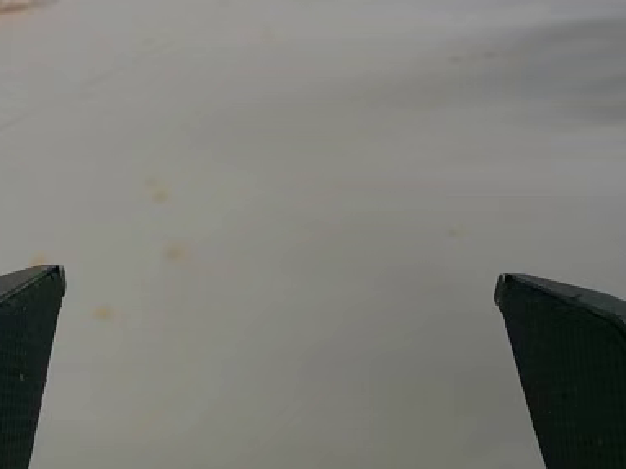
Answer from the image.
[request] Report the point-to-point distance between pixel (x=623, y=322) and pixel (x=10, y=443). Report lengths in mm.
[reply] around 73 millimeters
[request] distance from camera to pixel (x=49, y=123) (mm)?
[reply] around 321 millimeters
[request] Report the depth value at pixel (x=623, y=322). Report lengths in mm.
[reply] around 78 millimeters
